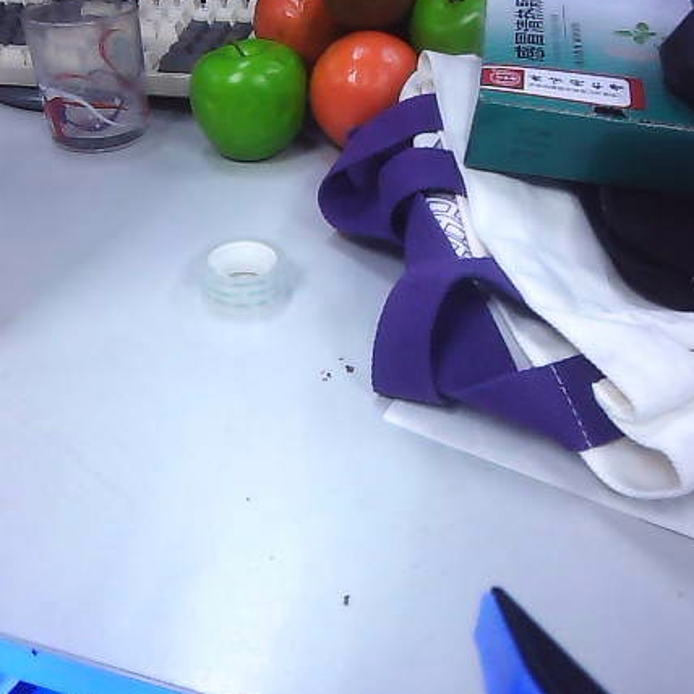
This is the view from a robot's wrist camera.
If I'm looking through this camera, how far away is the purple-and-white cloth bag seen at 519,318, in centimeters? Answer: Close to 28.6 centimeters.
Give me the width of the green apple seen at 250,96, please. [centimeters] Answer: Roughly 7.8 centimeters.
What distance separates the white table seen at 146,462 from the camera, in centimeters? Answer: Maybe 28.9 centimeters.
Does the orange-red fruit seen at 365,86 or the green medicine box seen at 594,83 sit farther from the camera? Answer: The orange-red fruit is farther.
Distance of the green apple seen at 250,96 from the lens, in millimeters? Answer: Estimated at 471 millimeters.
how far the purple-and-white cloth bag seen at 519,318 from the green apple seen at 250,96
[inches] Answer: About 10.1 inches apart.
